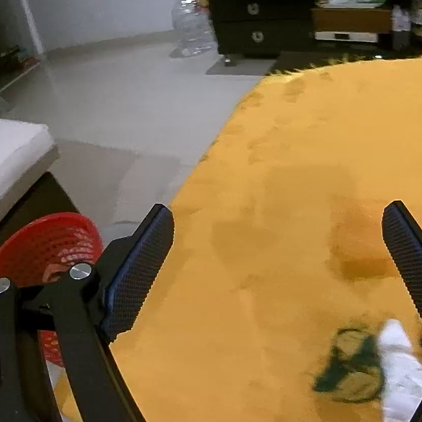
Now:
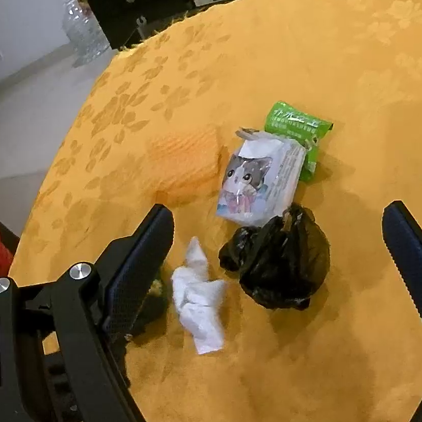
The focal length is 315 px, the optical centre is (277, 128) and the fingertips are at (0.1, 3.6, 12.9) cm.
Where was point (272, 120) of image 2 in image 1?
out of view
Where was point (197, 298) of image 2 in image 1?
[413, 382]
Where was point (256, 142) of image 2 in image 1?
out of view
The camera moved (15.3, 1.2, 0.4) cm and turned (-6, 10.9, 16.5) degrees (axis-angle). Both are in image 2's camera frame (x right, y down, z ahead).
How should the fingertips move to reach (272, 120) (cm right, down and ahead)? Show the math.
Match in image 1: out of view, so can't triangulate
Estimated depth ≈ 26.9 cm
Right of the camera = (x - centre x) * depth / focal length = (272 - 277) * 26.9 / 315 = -0.4 cm
Down from the camera = (y - centre y) * depth / focal length = (120 - 128) * 26.9 / 315 = -0.7 cm
From the fingertips = (right, down, depth) - fingertips = (-0.4, -0.7, 26.9) - (0.1, 3.6, 12.9) = (-0.5, -4.3, 14.0) cm
Between the fingers? no
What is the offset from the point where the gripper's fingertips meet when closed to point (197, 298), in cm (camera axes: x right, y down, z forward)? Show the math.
Match in image 1: (413, 382)
Lens distortion: too large to triangulate
Estimated depth ≈ 17.5 cm
Right of the camera ≈ -5.1 cm
Down from the camera ≈ 10.8 cm
From the fingertips = (right, down, depth) - fingertips = (-5.1, 10.8, 17.5) - (0.1, 3.6, 12.9) = (-5.2, 7.2, 4.6) cm
Between the fingers? no
